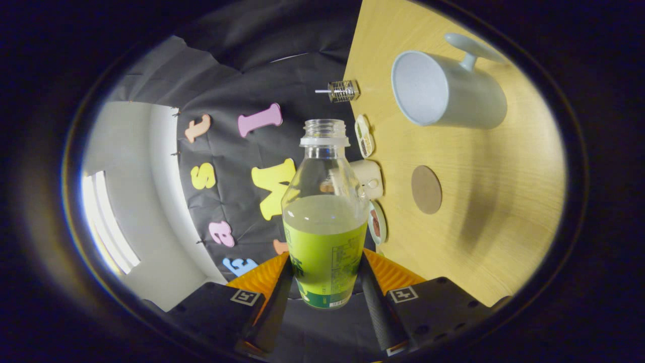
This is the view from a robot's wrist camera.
What's the depth to the cream container at [370, 179]? Round it. Answer in a sentence.

The cream container at [370, 179] appears at a camera distance of 45 cm.

What depth does the camera see the surface at [206, 195] at? Round it. Answer in a sentence.

The surface at [206, 195] is at a depth of 84 cm.

Work out how far the surface at [286, 138] is from the camera's viewpoint. Round it. Answer in a sentence.

The distance between the camera and the surface at [286, 138] comes out to 78 cm.

depth from camera for the surface at [339, 199]
Round it. Answer in a sentence.

The picture puts the surface at [339, 199] at a depth of 9 cm.

As seen in the photo, which lies farther from the camera: the surface at [290, 240] or the surface at [215, 273]? Answer in a sentence.

Of the surface at [290, 240] and the surface at [215, 273], the one sitting further away is the surface at [215, 273].

how far is it the surface at [339, 199] to the cream container at [370, 179]
Round it. Answer in a sentence.

From the surface at [339, 199] to the cream container at [370, 179] it is 38 cm.

Need to know if the surface at [288, 216] is further from the camera than the surface at [294, 155].

nope

